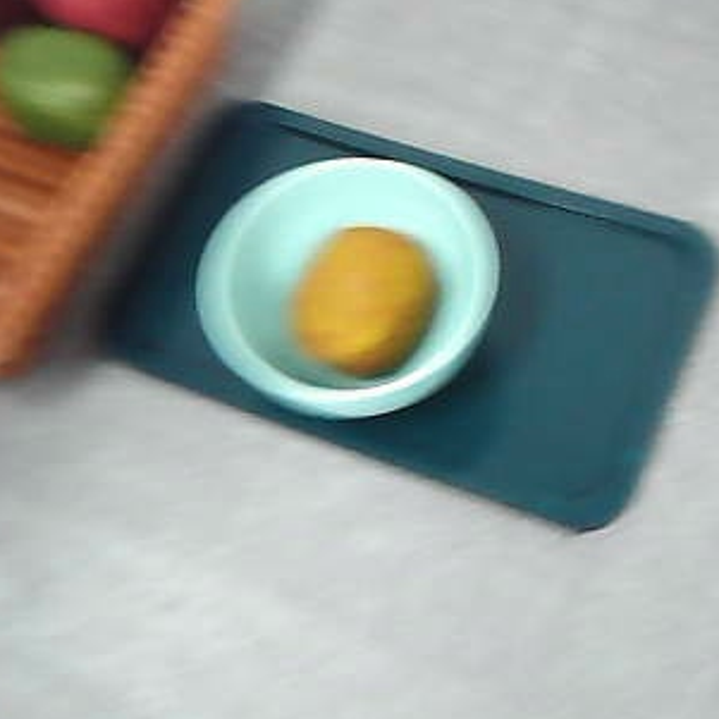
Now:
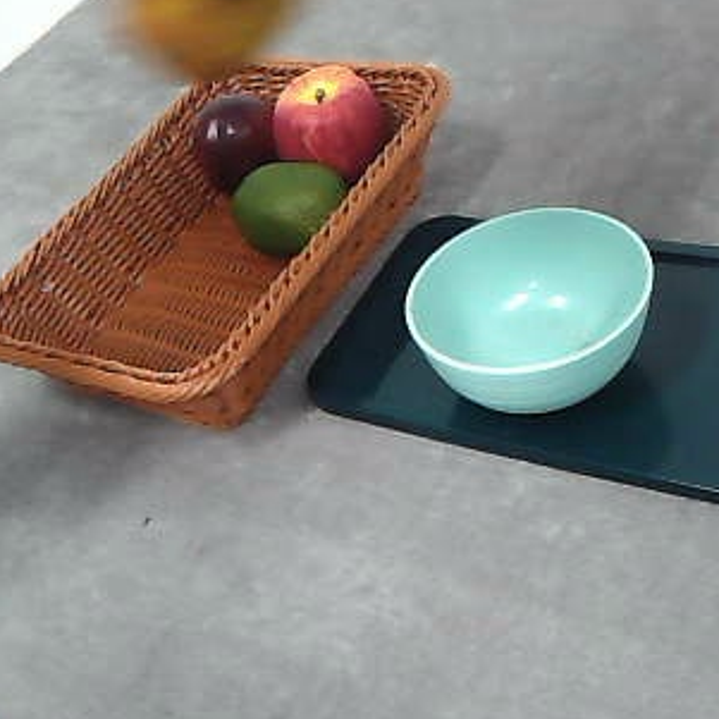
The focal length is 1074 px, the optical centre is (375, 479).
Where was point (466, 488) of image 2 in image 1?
[284, 481]
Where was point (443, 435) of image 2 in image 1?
[257, 413]
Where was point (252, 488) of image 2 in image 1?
[42, 463]
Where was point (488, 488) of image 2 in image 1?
[307, 483]
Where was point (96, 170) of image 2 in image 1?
out of view
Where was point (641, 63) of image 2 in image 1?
out of view
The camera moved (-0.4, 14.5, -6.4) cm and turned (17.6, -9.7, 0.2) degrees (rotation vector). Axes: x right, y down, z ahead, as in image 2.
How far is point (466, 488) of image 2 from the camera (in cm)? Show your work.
Same point in image 1: (284, 481)
Lens distortion: small
With the camera's turn undone = (284, 481) rotated by (-17.6, 9.7, -0.2) degrees = (468, 823)
Shift in y = 823 - 488 = 335 px
Pixels from centre = 823 - 479 = 344 px
Depth = (focal length · move down - pixels from centre · move ahead) / shift = (1074 · 14.5 - 344 · (-6.4)) / 335 = (15573 - (-2201.6)) / 335 = 17774.6 / 335 = 53.1 cm
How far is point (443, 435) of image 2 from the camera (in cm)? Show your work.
Same point in image 1: (257, 413)
Lens distortion: small
With the camera's turn undone = (257, 413) rotated by (-17.6, 9.7, -0.2) degrees = (440, 749)
Shift in y = 749 - 435 = 314 px
Pixels from centre = 749 - 479 = 270 px
Depth = (focal length · move down - pixels from centre · move ahead) / shift = (1074 · 14.5 - 270 · (-6.4)) / 314 = (15573 - (-1728)) / 314 = 17301 / 314 = 55.1 cm
